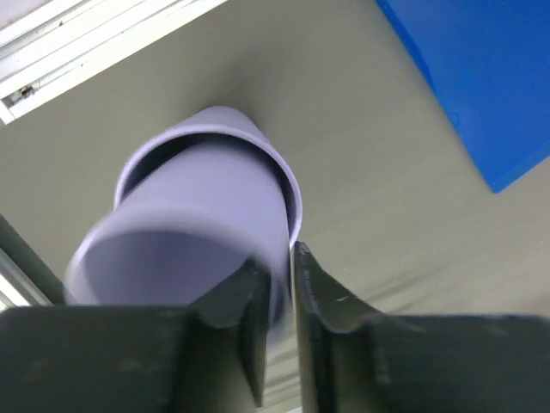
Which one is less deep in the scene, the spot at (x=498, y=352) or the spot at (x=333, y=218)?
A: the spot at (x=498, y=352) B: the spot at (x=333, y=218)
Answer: A
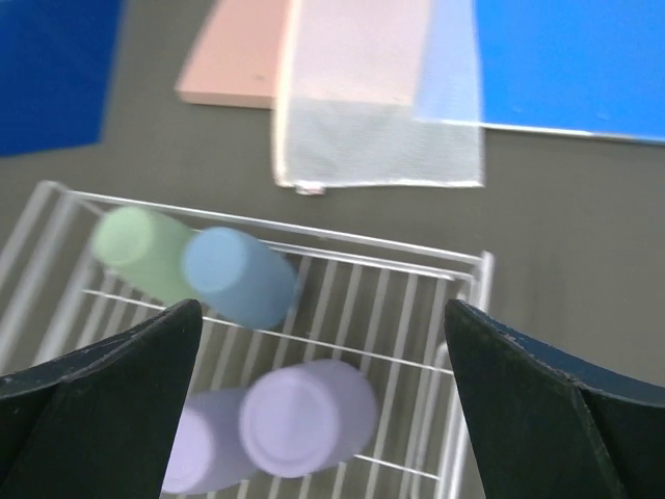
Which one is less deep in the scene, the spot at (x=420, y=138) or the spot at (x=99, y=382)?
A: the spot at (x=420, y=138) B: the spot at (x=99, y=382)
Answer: B
